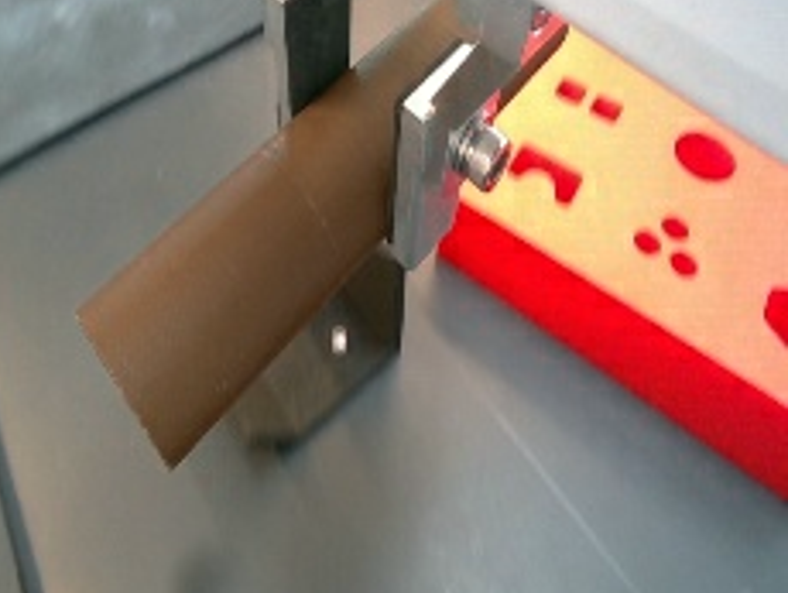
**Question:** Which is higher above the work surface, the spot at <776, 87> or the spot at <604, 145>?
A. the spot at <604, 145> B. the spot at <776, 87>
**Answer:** B

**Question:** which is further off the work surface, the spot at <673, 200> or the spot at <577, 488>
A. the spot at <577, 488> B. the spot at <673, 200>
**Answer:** B

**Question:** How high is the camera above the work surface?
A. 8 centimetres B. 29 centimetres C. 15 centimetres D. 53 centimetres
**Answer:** B

